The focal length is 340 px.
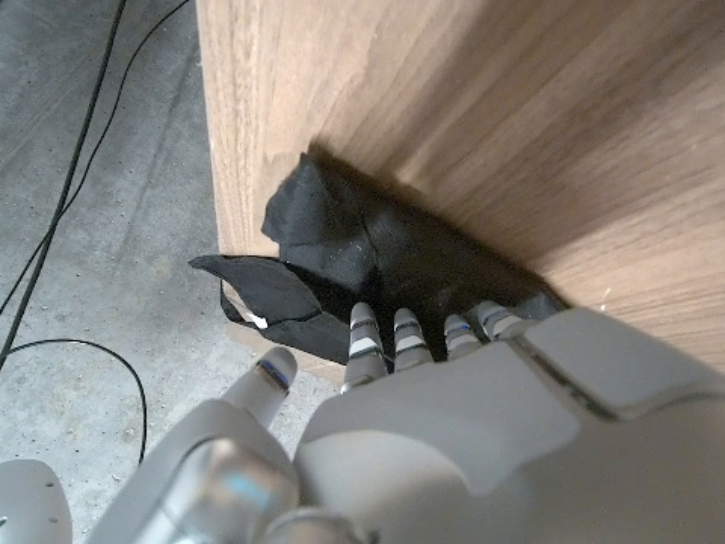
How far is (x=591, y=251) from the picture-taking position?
0.15 m

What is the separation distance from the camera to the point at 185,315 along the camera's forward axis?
84.7 centimetres

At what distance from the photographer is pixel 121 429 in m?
0.75

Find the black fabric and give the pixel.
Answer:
(342,244)

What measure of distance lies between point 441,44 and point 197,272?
2.977 ft

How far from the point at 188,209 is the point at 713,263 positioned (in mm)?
999

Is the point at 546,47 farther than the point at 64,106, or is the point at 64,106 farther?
the point at 64,106

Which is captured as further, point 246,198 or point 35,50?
point 35,50

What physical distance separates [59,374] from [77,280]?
0.20 metres

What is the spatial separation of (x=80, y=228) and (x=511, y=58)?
101.9cm

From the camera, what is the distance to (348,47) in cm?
10.9

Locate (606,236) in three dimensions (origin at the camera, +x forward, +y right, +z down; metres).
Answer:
(0.138, 0.100, -0.013)

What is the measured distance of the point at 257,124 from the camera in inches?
6.03

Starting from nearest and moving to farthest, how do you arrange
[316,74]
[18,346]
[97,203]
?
[316,74] → [18,346] → [97,203]

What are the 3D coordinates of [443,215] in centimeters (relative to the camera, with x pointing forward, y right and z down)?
(15.7, 3.7, -2.4)

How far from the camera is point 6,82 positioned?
834 mm

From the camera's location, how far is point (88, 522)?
2.264 ft

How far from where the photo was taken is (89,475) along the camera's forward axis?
2.327ft
